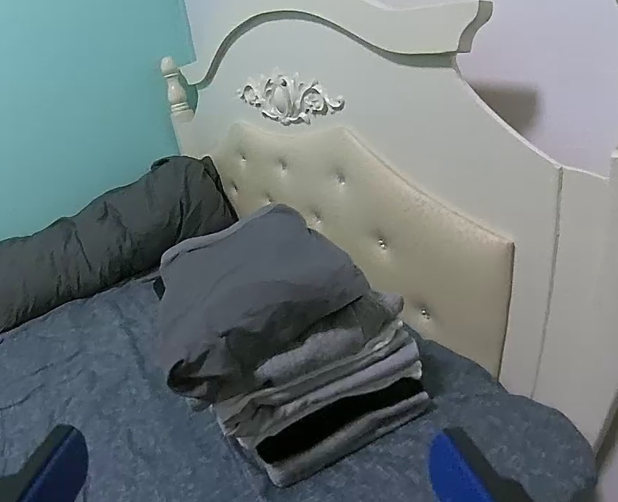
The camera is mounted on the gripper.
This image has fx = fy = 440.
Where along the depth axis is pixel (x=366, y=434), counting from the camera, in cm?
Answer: About 53.6 cm.
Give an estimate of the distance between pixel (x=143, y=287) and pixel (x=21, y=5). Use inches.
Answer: I get 41.4 in.
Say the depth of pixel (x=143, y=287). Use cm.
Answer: 109.6 cm, roughly.
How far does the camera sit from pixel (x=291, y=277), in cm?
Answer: It's 46.0 cm away.
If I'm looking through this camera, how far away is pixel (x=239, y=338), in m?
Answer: 0.428 m.
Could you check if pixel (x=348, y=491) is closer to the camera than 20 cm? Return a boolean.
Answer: false
